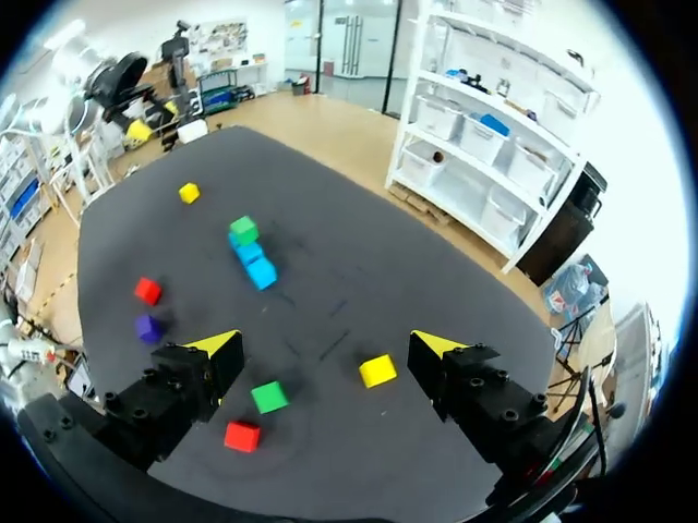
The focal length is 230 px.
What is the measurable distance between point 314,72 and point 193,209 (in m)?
4.198

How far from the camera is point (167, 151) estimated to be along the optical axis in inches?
85.08

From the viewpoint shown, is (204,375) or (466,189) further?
(466,189)

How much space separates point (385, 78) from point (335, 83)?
99.3cm

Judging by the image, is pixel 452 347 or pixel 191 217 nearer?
pixel 452 347

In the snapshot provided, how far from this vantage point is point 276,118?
8.675 feet

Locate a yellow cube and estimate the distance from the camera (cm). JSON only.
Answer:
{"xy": [378, 372], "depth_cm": 23.6}

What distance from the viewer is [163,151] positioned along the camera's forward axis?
2194 mm

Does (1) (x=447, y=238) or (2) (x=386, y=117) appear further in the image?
(2) (x=386, y=117)

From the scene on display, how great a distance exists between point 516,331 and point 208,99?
14.802ft

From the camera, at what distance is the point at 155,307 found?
0.282 meters

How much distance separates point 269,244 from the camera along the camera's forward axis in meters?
0.380

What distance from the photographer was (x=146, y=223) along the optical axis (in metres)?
0.390

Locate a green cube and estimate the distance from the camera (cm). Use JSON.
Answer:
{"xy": [269, 396], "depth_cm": 21.0}

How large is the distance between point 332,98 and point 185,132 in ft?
8.473

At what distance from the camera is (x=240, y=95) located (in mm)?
3283

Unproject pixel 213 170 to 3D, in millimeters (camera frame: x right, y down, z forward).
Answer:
(-319, -220, 521)

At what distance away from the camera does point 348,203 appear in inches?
18.21

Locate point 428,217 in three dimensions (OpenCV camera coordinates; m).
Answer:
(0.678, -0.265, 1.560)
